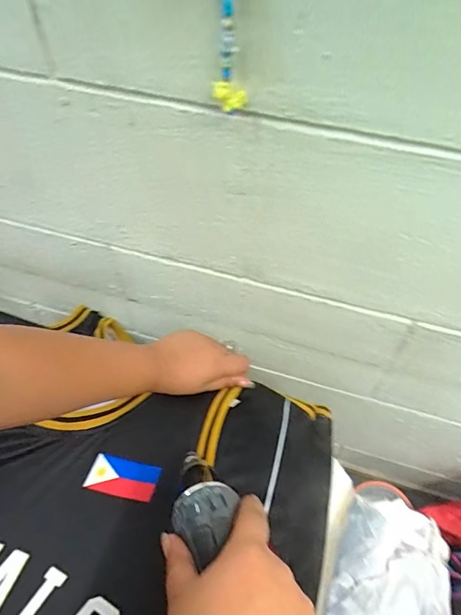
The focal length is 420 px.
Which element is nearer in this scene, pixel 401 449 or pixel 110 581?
pixel 110 581

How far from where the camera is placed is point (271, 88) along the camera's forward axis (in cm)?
36.4

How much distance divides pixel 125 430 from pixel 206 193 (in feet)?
0.90

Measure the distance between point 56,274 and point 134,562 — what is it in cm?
45.2

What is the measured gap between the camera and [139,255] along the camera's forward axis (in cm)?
57.9

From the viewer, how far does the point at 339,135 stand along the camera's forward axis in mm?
366

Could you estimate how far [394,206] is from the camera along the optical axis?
0.40 meters

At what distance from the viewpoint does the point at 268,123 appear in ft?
1.24

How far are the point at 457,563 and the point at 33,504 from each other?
61.8 cm

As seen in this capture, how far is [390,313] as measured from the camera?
0.51 m

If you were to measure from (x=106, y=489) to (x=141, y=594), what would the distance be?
101 mm

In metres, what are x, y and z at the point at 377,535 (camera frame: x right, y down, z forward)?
(0.162, 0.251, 0.448)

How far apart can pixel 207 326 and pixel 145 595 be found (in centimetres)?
36.4

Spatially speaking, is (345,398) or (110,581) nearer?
(110,581)

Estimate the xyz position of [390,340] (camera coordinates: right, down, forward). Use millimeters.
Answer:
(209, 44, 546)

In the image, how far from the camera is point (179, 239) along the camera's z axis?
534 millimetres

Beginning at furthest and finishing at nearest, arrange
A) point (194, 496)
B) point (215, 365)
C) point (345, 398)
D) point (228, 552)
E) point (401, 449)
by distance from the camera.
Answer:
point (401, 449) → point (345, 398) → point (215, 365) → point (194, 496) → point (228, 552)

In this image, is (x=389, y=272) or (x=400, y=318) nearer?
(x=389, y=272)

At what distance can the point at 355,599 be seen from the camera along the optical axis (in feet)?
1.36

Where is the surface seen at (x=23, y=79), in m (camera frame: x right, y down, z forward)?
(-0.201, -0.220, 0.425)

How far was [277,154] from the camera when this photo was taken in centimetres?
39.6

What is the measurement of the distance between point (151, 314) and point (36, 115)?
31.4 cm

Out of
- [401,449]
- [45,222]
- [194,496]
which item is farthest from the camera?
[401,449]
